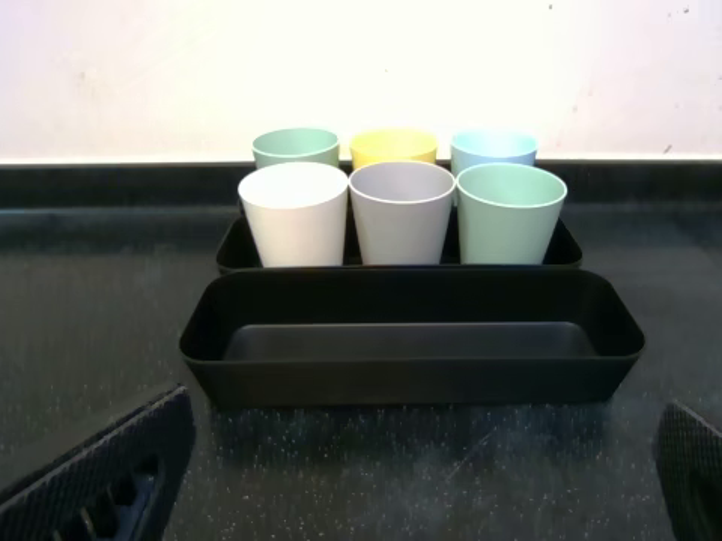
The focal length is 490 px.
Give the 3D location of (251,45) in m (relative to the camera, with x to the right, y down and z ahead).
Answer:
(-0.097, -0.202, 0.445)

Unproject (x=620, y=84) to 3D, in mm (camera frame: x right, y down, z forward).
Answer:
(241, -172, 432)

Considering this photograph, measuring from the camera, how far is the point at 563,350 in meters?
0.32

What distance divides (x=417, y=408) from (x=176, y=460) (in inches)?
8.19

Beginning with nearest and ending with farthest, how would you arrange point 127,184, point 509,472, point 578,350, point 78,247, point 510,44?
point 509,472
point 578,350
point 510,44
point 78,247
point 127,184

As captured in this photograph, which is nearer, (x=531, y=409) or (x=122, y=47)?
(x=531, y=409)

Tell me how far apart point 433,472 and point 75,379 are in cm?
23.3

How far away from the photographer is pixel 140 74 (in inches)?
18.36

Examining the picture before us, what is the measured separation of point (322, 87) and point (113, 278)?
0.814 feet

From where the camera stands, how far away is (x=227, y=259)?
1.212ft

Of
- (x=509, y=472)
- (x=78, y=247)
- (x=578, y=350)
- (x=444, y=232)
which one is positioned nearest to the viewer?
(x=509, y=472)

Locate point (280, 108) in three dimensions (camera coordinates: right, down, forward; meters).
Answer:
(-0.075, -0.154, 0.472)

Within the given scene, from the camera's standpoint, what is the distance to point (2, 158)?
20.48 inches

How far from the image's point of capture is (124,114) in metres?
0.49

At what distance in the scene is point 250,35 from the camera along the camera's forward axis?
441mm

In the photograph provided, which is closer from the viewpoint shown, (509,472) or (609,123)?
(509,472)

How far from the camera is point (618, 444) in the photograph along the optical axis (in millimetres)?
255

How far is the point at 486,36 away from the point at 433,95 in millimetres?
67

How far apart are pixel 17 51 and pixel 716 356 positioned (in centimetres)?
62.5

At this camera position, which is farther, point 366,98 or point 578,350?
point 366,98

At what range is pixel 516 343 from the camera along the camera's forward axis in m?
0.32

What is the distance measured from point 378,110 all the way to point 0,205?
15.84 inches

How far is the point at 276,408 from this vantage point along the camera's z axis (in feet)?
0.96
